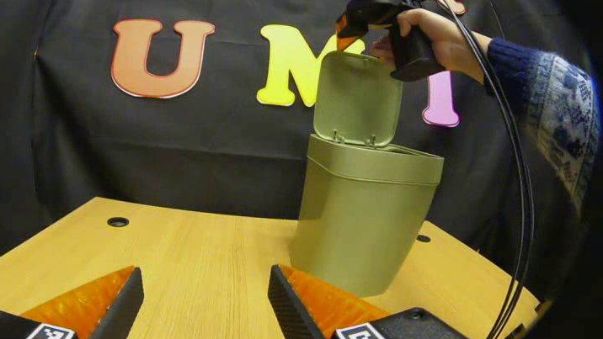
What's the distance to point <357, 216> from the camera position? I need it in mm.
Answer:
354 mm
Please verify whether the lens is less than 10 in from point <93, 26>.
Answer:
No
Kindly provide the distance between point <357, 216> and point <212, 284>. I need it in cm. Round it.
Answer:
24 cm
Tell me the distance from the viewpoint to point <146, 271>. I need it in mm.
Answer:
346 mm
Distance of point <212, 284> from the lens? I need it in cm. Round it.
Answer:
37 cm
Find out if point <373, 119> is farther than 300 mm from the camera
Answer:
Yes
